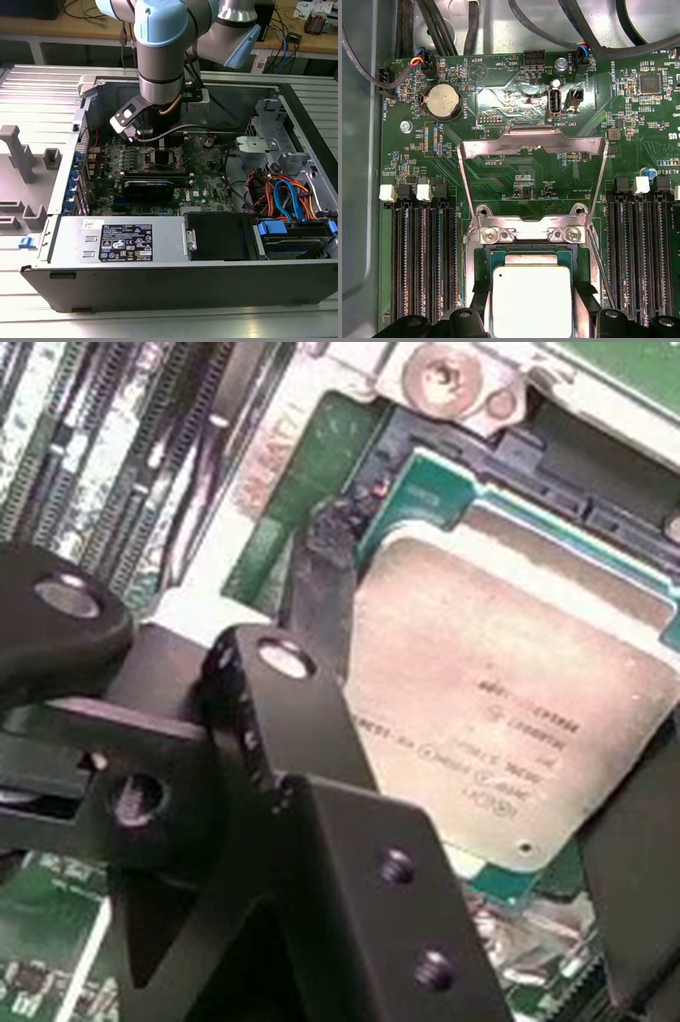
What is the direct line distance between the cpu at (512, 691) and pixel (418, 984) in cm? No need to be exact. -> 7 cm.
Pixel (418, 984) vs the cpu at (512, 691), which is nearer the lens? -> Pixel (418, 984).
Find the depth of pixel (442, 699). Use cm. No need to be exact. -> 14 cm.
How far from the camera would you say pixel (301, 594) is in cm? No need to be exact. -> 13 cm.
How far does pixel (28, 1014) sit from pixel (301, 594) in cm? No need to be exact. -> 10 cm.
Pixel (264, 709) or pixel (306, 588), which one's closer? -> Pixel (264, 709).
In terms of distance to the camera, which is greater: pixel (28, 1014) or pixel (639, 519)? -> Pixel (28, 1014).
